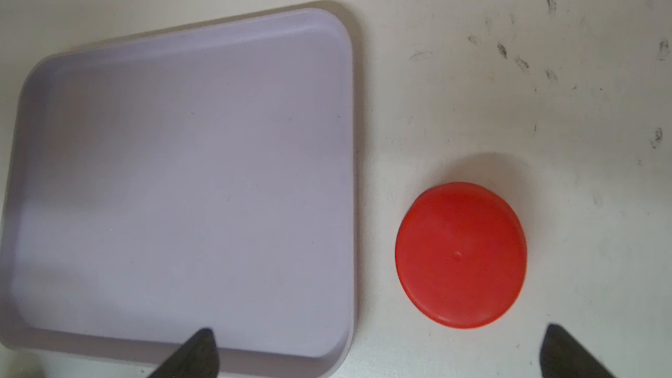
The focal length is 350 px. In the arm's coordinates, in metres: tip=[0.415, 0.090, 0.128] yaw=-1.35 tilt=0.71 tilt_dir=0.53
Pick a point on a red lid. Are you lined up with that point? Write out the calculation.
Red lid: pixel (460, 238)
Going straight down, the gripper lands at: (415, 293)
Gap right in the picture ≈ 0.024 m
Gap up in the picture ≈ 0.025 m
Picture right, in the arm's axes = (cos(yaw), sin(yaw)) = (cos(-1.35), sin(-1.35)) = (0.219, -0.976)
Picture up, in the arm's axes = (-sin(yaw), cos(yaw)) = (0.976, 0.219)
Move = gap right × picture right + gap up × picture up = 0.024 × (0.219, -0.976) + 0.025 × (0.976, 0.219) = (0.030, -0.018) m
Target = tip + move = (0.415, 0.090) + (0.030, -0.018) = (0.445, 0.072) m
Distance to move = √(0.030² + (-0.018)²) = 0.035 m
Lined up (within 0.02 m)? 0.035 ≥ 0.02, so no
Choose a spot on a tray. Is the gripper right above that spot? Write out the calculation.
Tray: pixel (180, 219)
Going straight down, the gripper lands at: (415, 293)
Gap right in the picture ≈ -0.175 m
Gap up in the picture ≈ 0.035 m
Picture right, in the arm's axes = (cos(yaw), sin(yaw)) = (cos(-1.35), sin(-1.35)) = (0.219, -0.976)
Picture up, in the arm's axes = (-sin(yaw), cos(yaw)) = (0.976, 0.219)
Move = gap right × picture right + gap up × picture up = -0.175 × (0.219, -0.976) + 0.035 × (0.976, 0.219) = (-0.004, 0.178) m
Target = tip + move = (0.415, 0.090) + (-0.004, 0.178) = (0.411, 0.268) m
Distance to move = √((-0.004)² + 0.178²) = 0.178 m
Lined up (within 0.02 m)? 0.178 ≥ 0.02, so no
